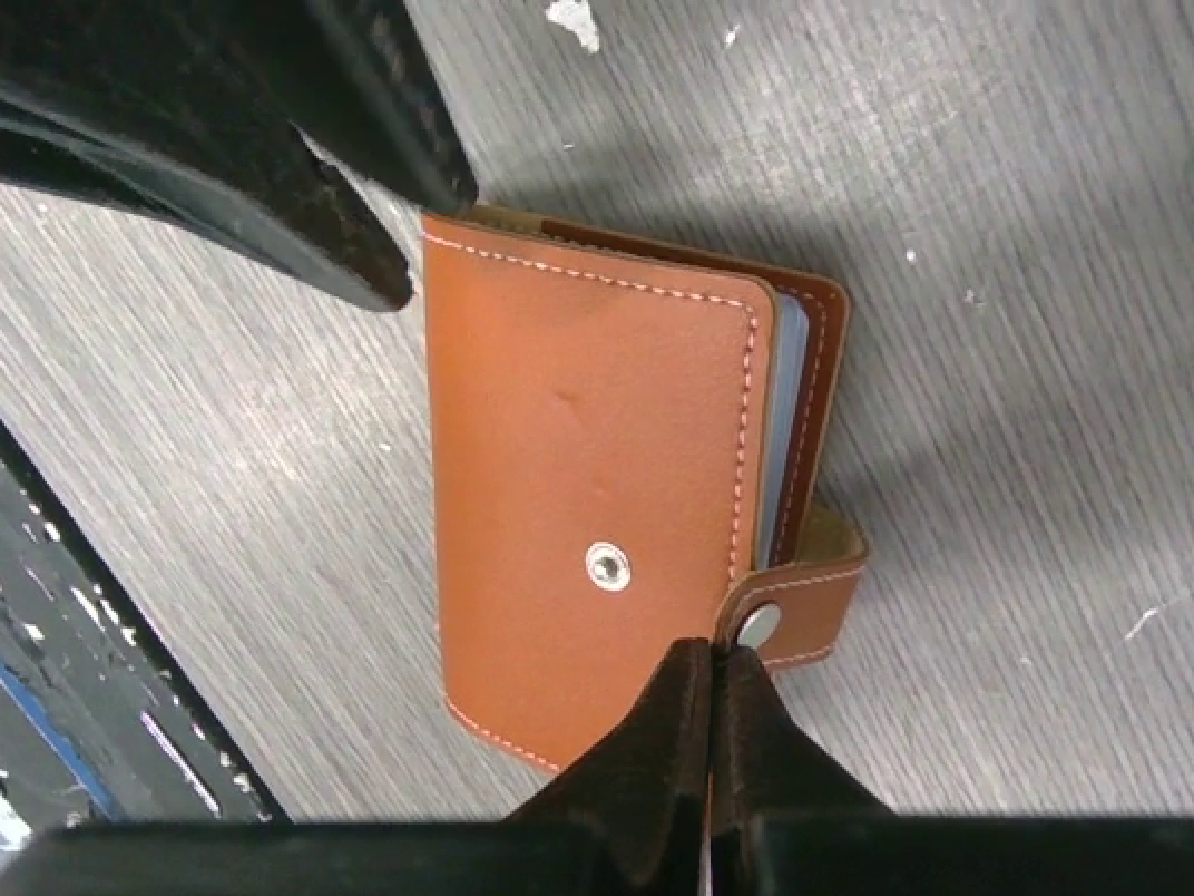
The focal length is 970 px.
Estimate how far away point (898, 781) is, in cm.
20.6
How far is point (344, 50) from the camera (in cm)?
10.0
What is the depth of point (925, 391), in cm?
16.7
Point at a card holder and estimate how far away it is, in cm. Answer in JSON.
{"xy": [598, 333], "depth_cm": 14.9}
